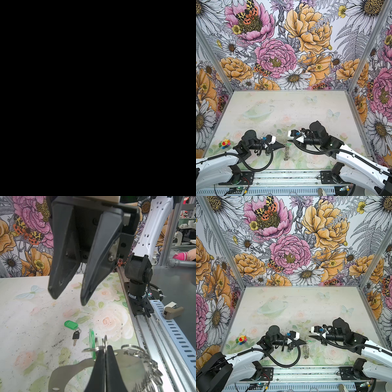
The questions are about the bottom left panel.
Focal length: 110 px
farther target (the bench at (4, 306), pixel (194, 349)) = bench at (4, 306)
camera-to-dark key at (75, 335) distance (millimeters) = 324
nearest to cam (pixel (60, 325)|pixel (18, 248)) = pixel (60, 325)
pixel (4, 332) observed depth (millimeters) = 362
pixel (86, 216) observed depth (millimeters) = 109
estimated 3D distance, pixel (86, 216) to the dark key at (75, 335) (millimeters) = 286
pixel (112, 284) depth value (millimeters) = 539
pixel (91, 252) depth from viewpoint (millimeters) = 93
